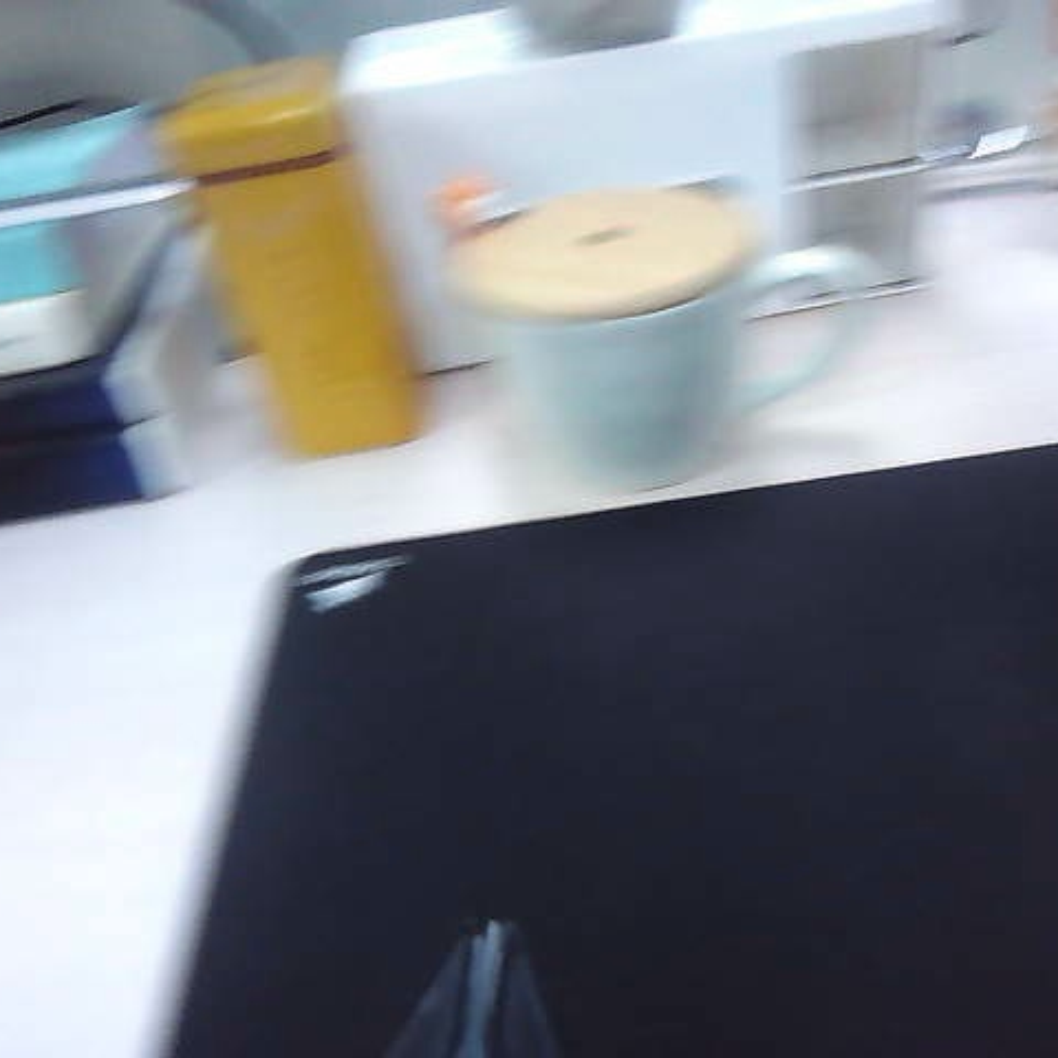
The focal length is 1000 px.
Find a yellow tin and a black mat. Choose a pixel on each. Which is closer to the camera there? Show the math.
Yellow tin: at (292, 252), depth ≈ 34.4 cm
Black mat: at (785, 748), depth ≈ 25.0 cm
Compare the depths: 25.0 < 34.4
Answer: black mat
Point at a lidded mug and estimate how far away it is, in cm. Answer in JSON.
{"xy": [622, 331], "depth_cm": 30.1}
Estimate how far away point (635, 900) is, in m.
0.223
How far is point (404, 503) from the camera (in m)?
0.369
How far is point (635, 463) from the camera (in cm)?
33.8
